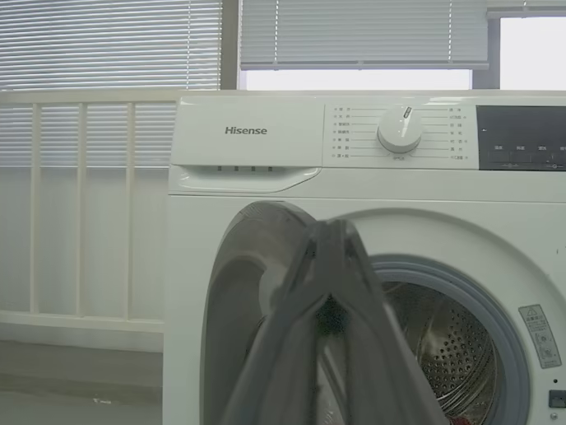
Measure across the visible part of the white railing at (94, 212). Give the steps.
Actual size ≈ 85.0 cm
Edges: (91, 91), (97, 329)
Size in the image = sqrt((97 - 91)^2 + (329 - 91)^2) = 238 px
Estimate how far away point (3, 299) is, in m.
1.45
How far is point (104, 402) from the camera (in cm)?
126.8
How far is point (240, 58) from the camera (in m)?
1.66
